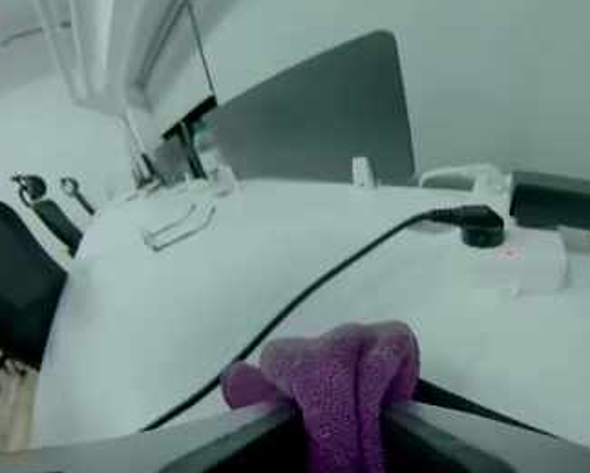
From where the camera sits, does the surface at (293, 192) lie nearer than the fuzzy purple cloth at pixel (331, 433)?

No.

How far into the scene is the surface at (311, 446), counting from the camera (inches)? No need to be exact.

Looks like 3 inches.

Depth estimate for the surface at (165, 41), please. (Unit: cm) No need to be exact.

It's 164 centimeters away.

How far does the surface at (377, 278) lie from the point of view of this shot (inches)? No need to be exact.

Maybe 10 inches.

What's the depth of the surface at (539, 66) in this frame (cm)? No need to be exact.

36 centimeters or so.

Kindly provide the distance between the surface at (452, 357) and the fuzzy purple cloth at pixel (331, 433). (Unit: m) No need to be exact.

About 0.11 meters.

